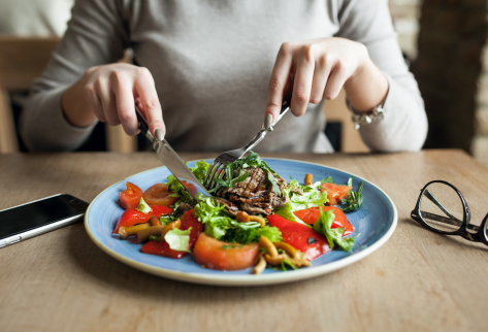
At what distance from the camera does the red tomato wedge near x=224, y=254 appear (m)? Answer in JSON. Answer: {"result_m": 0.418}
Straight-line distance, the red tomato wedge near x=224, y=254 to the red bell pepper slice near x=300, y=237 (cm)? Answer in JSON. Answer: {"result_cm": 7.1}
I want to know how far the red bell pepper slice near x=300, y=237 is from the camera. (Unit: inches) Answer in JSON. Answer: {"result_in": 17.7}
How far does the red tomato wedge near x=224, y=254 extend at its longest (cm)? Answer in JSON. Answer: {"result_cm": 4.9}
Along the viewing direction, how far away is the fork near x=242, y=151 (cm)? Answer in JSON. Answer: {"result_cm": 56.1}
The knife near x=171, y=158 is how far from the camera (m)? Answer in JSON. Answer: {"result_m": 0.516}
